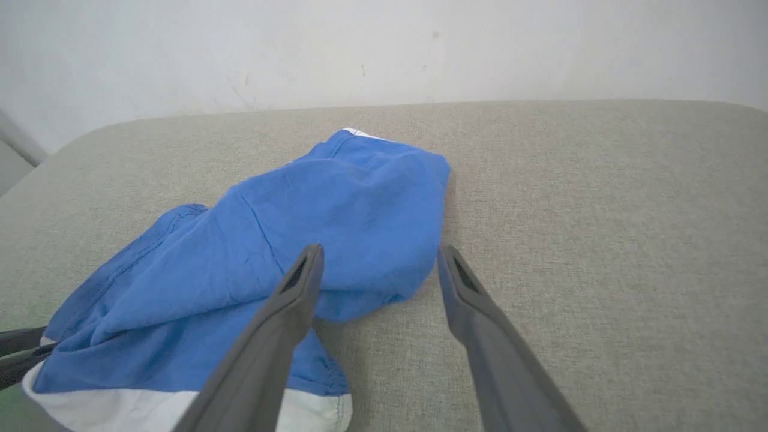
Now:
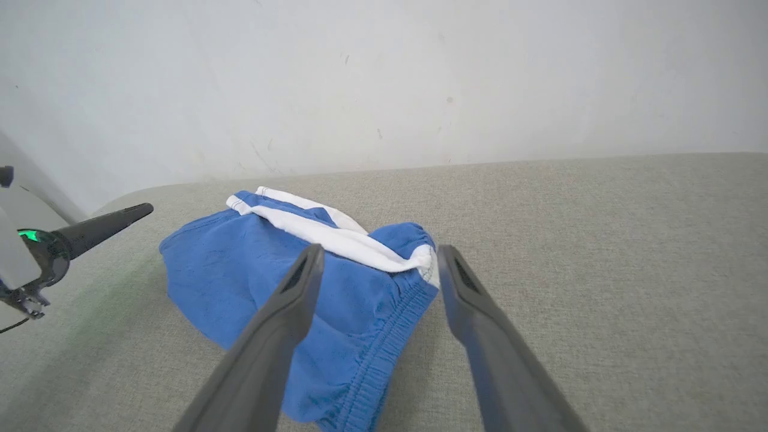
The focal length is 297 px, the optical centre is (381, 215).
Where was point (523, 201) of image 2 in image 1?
[500, 134]
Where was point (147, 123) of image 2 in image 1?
[112, 51]
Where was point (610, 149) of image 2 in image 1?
[586, 98]
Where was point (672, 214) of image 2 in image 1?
[634, 148]
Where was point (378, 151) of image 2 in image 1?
[361, 90]
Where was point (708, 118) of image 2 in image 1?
[681, 71]
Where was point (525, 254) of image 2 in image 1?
[498, 177]
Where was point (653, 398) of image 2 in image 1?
[599, 288]
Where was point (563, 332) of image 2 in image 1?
[526, 238]
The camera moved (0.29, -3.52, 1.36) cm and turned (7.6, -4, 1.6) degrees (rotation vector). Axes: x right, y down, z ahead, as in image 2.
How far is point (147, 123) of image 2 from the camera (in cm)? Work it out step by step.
Same point in image 1: (112, 51)
Lens distortion: too large to triangulate
Estimated depth ≈ 61.1 cm
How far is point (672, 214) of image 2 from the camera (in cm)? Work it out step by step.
Same point in image 1: (634, 148)
Lens distortion: too large to triangulate
Estimated depth ≈ 25.9 cm
